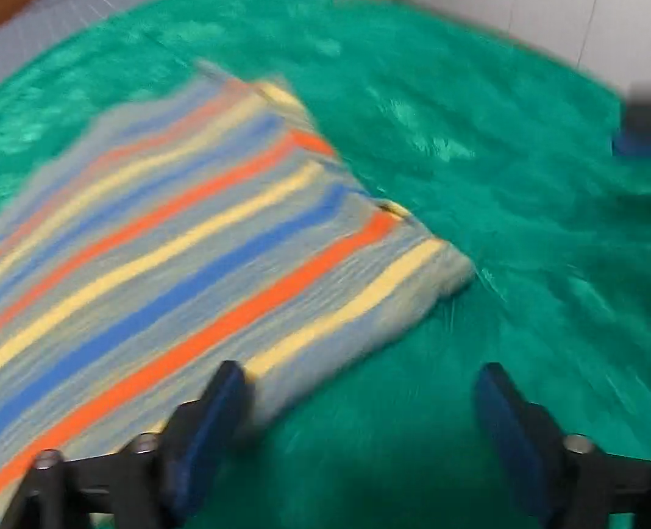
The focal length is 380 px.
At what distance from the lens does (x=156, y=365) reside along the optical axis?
14.2 centimetres

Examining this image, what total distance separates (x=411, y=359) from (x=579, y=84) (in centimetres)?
33.9

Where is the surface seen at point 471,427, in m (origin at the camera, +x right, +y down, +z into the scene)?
(0.054, 0.061, 0.123)

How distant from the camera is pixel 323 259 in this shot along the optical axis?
0.548 feet

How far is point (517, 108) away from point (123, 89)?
0.379 metres

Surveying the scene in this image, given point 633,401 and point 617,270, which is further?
point 617,270

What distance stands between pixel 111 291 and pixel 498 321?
184mm

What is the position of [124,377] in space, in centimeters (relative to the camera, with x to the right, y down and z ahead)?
(-8.7, 4.7, 13.9)

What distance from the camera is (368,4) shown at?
16.14 inches

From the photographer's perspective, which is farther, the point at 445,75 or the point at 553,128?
the point at 445,75

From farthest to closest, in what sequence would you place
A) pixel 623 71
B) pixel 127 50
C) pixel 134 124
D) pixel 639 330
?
pixel 623 71 → pixel 127 50 → pixel 134 124 → pixel 639 330

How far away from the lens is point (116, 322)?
15.7cm

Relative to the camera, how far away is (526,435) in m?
0.073

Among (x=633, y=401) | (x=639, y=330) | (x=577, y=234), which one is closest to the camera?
(x=633, y=401)

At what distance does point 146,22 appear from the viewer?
504mm

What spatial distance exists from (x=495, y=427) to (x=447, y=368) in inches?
1.93

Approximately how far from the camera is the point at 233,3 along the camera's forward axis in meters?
0.479

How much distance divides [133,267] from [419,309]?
0.457 ft

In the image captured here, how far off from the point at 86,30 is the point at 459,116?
0.831 m

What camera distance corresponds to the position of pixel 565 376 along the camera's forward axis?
132 millimetres

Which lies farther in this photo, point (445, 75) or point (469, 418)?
point (445, 75)

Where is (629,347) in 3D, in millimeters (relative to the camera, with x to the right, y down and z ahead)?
(146, 41, 135)

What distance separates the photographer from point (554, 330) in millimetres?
145
